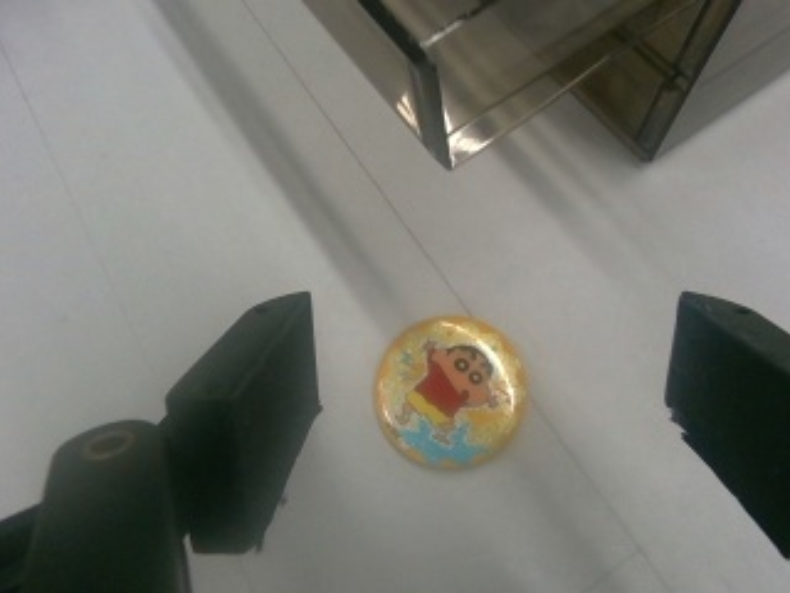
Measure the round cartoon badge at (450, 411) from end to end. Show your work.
Actual size ≈ 4.3 cm
Opposite edges: (450, 317), (450, 468)
Apparent size = 468 − 317 = 151 px
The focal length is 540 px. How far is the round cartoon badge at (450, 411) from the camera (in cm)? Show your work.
Depth = focal length × actual size / apparent size = 540 × 4.3 / 151 = 15.4 cm
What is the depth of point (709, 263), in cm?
17.1
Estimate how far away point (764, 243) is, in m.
0.172
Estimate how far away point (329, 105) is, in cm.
19.8
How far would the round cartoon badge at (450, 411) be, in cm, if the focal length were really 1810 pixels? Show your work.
Depth = focal length × actual size / apparent size = 1810 × 4.3 / 151 = 51.5 cm
